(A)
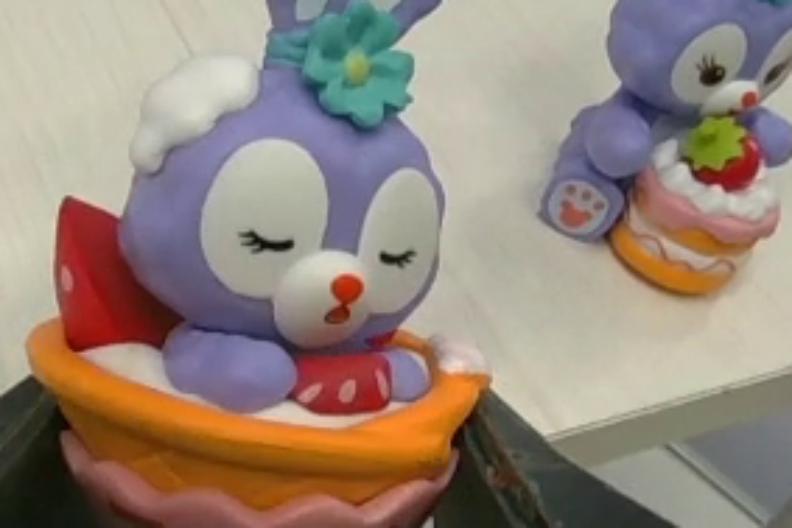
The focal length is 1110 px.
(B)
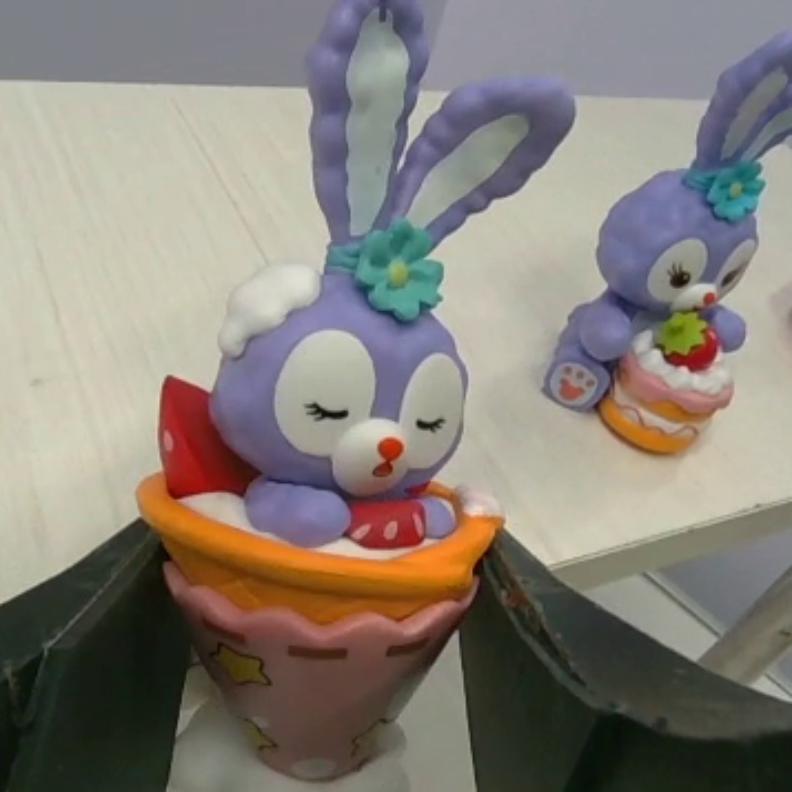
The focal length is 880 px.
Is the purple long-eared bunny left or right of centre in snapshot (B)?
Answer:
right
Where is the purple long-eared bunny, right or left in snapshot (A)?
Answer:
right
